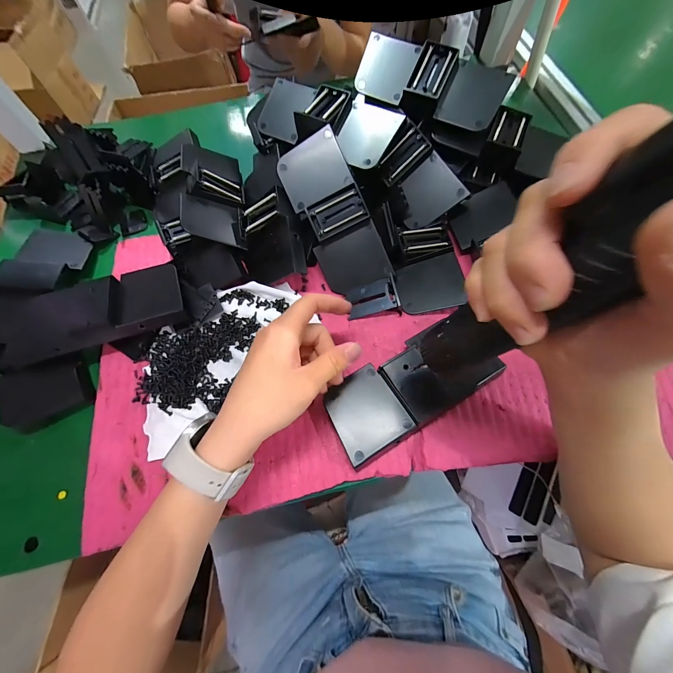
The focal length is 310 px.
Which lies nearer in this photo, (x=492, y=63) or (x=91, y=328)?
(x=91, y=328)

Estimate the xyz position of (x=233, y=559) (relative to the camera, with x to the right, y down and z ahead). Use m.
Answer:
(-0.153, 0.332, 0.459)

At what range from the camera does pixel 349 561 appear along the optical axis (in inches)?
15.82

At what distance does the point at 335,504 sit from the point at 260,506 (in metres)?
0.338

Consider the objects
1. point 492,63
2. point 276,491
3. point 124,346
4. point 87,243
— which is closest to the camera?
point 276,491

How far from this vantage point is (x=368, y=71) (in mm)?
348

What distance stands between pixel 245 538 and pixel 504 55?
0.861m

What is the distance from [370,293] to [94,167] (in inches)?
15.26

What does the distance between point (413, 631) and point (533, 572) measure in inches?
20.11

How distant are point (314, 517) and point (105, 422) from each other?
0.360m

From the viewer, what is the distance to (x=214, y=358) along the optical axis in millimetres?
317

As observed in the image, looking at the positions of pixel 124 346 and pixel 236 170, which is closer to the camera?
pixel 124 346

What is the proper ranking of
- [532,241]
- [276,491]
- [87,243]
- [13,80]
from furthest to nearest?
[13,80] → [87,243] → [276,491] → [532,241]

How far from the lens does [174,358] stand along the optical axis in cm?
31.6

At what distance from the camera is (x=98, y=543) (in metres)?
0.261

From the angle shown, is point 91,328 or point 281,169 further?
point 281,169

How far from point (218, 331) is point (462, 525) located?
432 mm

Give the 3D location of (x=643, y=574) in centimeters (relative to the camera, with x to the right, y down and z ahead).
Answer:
(21.8, 16.9, 21.9)

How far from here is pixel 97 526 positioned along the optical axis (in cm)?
26.6

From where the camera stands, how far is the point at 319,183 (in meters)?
0.326

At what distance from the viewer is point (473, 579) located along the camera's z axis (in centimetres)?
39.8

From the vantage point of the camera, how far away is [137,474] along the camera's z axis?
28.3cm

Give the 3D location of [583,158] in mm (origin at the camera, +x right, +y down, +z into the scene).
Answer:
(78, -56, 97)
